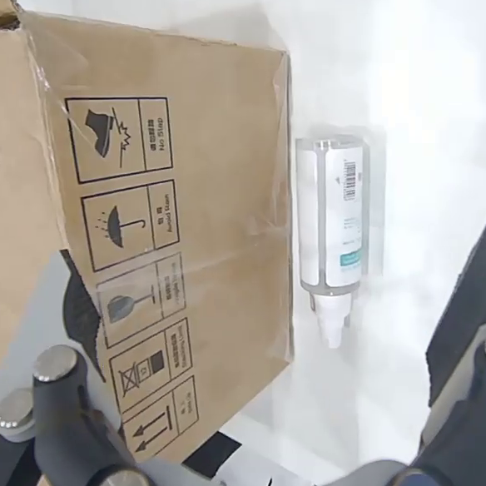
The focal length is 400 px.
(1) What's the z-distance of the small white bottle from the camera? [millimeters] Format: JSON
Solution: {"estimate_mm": 224}
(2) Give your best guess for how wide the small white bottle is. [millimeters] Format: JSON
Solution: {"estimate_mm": 39}
